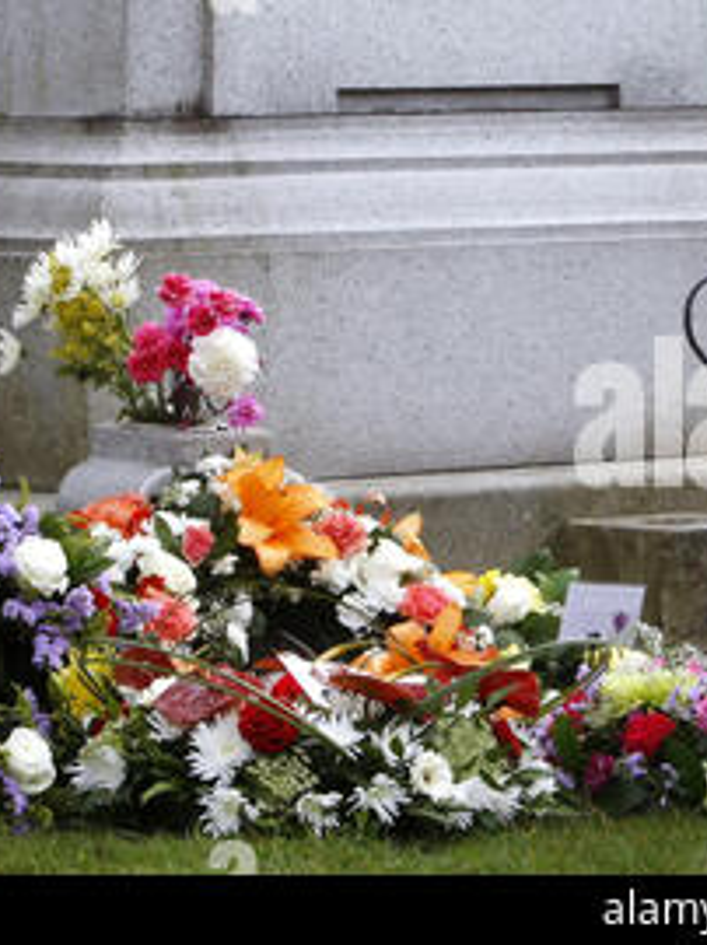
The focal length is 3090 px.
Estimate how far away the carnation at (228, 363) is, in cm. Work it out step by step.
Edges: (224, 325), (224, 401)
Actual size ≈ 14.6 cm
Apparent size = 401 − 325 = 76 px
Distance from the camera = focal length × actual size ÷ apparent size = 3090 × 14.6 ÷ 76 = 593.6 cm
